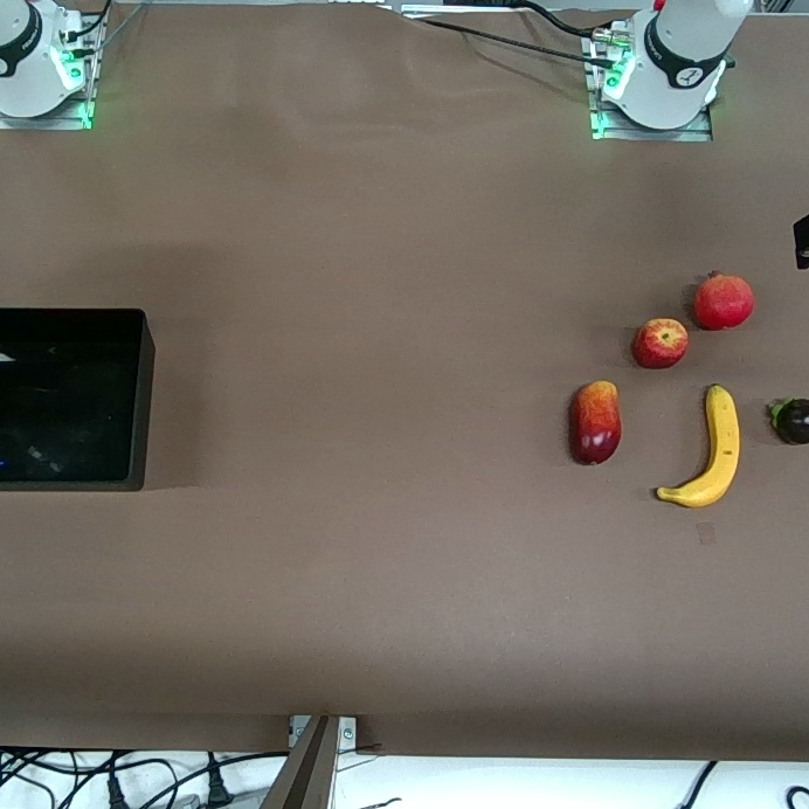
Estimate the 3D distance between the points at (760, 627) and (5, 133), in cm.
134.9
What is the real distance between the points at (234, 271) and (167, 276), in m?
0.103
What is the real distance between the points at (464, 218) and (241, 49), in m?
0.484
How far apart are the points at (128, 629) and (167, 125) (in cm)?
79.4
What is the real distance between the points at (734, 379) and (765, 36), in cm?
64.2
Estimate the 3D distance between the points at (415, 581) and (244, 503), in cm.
25.6
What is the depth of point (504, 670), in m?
0.989
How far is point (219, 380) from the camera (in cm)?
112.0
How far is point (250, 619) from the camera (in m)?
1.008
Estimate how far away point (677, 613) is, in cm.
101.1
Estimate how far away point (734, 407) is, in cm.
106.7
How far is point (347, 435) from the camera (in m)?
1.089
